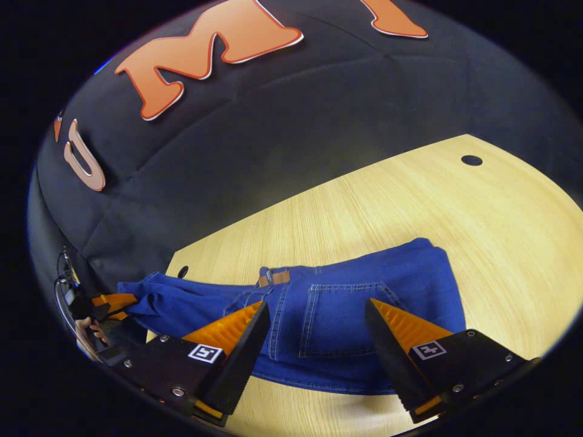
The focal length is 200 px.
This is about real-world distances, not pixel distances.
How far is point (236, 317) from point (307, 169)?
0.41 metres

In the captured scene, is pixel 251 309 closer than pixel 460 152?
Yes

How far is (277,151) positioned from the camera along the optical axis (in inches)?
16.37

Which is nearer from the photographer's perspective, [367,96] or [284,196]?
[367,96]

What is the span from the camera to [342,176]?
492 millimetres

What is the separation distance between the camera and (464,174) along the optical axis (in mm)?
283

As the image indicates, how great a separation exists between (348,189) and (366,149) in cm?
12.5

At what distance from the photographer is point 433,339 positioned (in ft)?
0.21

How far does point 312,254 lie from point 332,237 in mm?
54

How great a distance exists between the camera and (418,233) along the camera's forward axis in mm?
264

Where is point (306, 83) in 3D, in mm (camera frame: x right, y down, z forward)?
(21, -300, 293)

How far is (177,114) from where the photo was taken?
30.3cm

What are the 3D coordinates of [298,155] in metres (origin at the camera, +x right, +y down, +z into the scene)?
(0.014, -0.165, 0.430)

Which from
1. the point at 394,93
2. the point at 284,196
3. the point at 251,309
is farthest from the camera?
the point at 284,196

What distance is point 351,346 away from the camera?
16.8 centimetres

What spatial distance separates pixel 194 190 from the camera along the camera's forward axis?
47.1cm

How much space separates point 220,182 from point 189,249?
33.2 centimetres

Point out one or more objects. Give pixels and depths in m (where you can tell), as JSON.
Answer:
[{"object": "back pocket", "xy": [334, 321]}, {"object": "wooden table", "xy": [468, 231], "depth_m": 0.208}, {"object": "blue jeans", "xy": [347, 292]}]
